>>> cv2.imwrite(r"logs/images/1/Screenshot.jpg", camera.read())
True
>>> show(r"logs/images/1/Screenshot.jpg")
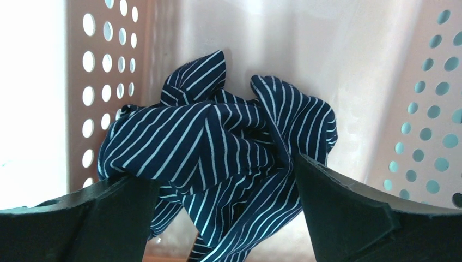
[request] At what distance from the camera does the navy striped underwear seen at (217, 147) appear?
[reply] about 0.116 m
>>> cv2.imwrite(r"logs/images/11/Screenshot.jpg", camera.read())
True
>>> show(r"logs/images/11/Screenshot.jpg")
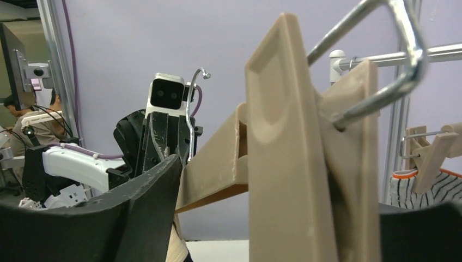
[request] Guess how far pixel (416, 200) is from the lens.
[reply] about 0.223 m
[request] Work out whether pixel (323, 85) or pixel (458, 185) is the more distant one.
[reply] pixel (323, 85)
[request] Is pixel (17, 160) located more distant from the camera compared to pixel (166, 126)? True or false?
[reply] true
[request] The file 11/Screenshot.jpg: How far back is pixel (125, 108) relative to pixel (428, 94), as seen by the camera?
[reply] about 0.133 m
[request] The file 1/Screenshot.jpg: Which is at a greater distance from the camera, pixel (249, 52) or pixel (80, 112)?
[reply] pixel (249, 52)
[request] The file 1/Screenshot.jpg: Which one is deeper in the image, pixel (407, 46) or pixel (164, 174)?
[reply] pixel (407, 46)
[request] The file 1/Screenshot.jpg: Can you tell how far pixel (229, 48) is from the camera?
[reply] about 0.166 m
